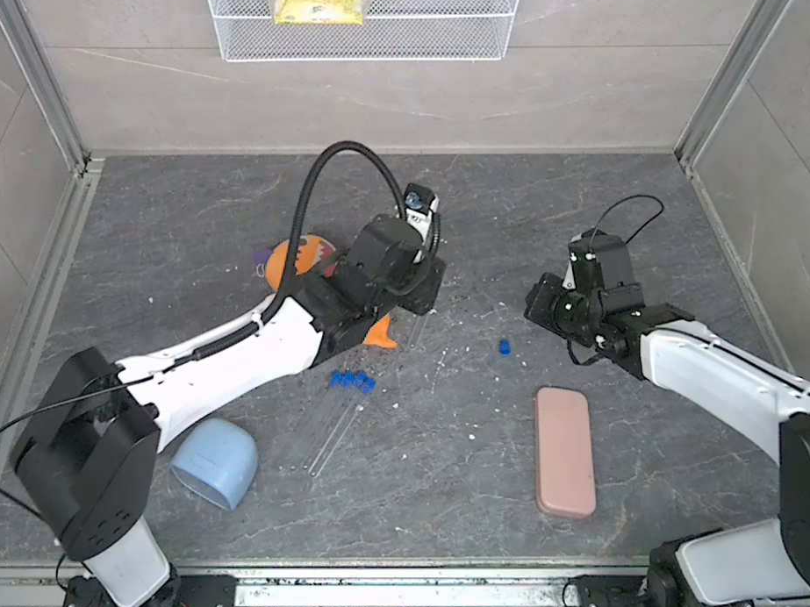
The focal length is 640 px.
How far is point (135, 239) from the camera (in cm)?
111.6
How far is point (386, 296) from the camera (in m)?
0.679
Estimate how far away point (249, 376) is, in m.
0.534
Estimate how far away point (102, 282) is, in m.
1.057
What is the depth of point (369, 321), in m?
0.630
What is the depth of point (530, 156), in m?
1.230
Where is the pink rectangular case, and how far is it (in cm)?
(562, 425), 87.1 cm
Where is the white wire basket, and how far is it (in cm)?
(469, 9), 90.3 cm
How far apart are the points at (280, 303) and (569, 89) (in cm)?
79.3
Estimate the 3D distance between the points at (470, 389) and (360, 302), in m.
0.378
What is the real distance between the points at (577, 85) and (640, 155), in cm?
21.7
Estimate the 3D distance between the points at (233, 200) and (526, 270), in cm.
52.9
